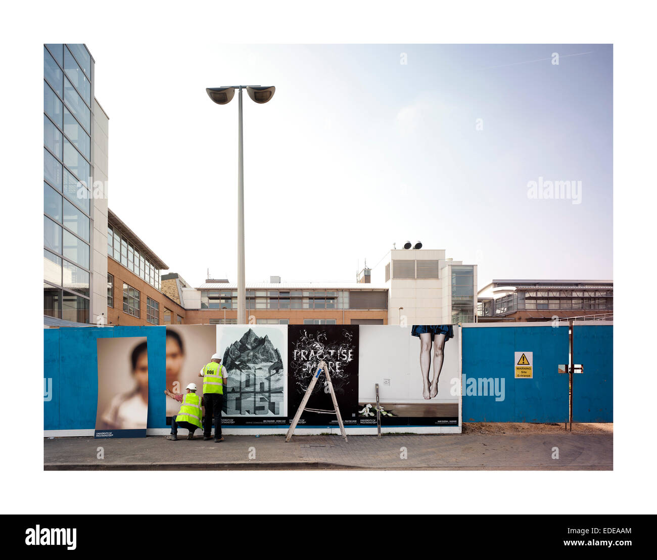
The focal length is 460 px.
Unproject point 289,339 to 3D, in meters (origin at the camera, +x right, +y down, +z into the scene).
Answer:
(-0.89, 1.37, 10.50)

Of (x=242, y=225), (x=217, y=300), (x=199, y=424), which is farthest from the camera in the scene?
(x=217, y=300)

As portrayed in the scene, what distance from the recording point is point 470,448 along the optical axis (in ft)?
29.7

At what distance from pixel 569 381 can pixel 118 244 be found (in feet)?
94.1

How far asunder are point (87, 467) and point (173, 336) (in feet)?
10.8

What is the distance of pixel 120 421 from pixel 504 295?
2409 inches

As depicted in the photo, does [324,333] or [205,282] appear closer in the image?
[324,333]

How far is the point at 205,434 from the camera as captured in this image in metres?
9.75

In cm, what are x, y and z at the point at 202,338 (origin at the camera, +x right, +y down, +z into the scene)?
(-285, 133, 1041)

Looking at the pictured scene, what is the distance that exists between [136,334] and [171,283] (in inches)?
2013

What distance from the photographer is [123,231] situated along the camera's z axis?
32.2 metres

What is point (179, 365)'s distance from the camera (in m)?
10.3

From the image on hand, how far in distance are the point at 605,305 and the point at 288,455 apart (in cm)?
6558

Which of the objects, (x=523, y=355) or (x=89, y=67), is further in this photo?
(x=89, y=67)

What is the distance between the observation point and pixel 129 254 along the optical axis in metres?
34.0

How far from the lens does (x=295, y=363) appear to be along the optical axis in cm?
1045

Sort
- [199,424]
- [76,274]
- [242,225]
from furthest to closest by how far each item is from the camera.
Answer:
[76,274] > [242,225] > [199,424]

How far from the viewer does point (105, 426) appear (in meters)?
10.1

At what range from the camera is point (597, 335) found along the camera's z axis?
1074 cm

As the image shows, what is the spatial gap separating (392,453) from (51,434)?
742 cm

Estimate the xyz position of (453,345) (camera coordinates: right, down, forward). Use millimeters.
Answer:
(2886, 1522, 10617)

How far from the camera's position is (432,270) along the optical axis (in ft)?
192

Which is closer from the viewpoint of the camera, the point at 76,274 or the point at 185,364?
the point at 185,364
